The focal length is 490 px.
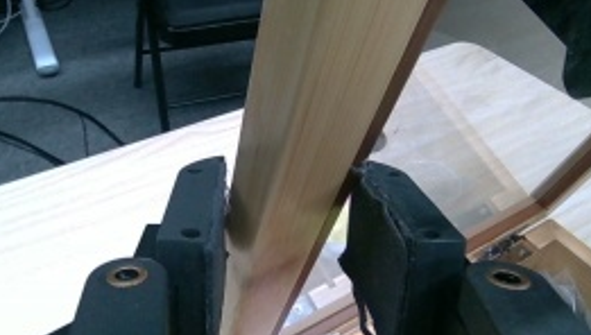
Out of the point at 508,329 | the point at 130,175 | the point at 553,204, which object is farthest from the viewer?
the point at 130,175

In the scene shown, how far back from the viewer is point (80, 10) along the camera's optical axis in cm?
188.0

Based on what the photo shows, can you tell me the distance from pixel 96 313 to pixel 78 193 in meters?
0.34

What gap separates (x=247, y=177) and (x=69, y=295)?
0.873ft

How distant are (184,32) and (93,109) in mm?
527

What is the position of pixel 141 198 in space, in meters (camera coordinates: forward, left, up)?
(0.376, 0.121, -0.024)

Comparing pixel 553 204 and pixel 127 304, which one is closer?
pixel 127 304

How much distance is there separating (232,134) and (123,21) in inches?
63.60

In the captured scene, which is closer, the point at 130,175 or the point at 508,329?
the point at 508,329

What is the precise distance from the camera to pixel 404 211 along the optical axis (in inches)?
3.35

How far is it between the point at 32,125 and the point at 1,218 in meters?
1.15

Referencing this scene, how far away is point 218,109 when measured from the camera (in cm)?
150.7

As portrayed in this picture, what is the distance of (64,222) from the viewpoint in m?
0.35

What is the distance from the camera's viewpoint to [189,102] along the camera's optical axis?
149.0 centimetres

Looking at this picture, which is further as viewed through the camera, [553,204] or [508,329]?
[553,204]

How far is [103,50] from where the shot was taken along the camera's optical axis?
1678 mm

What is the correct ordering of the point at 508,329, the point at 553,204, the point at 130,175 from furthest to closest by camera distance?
the point at 130,175, the point at 553,204, the point at 508,329

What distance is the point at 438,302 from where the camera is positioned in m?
0.08

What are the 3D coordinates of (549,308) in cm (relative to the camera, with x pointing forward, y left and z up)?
(6.6, -3.2, -1.8)

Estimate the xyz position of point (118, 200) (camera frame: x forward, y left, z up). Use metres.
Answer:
(0.372, 0.138, -0.026)

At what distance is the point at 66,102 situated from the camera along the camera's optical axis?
1.44 meters

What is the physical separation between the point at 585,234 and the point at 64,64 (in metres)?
1.60

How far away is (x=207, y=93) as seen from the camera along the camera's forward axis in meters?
1.56
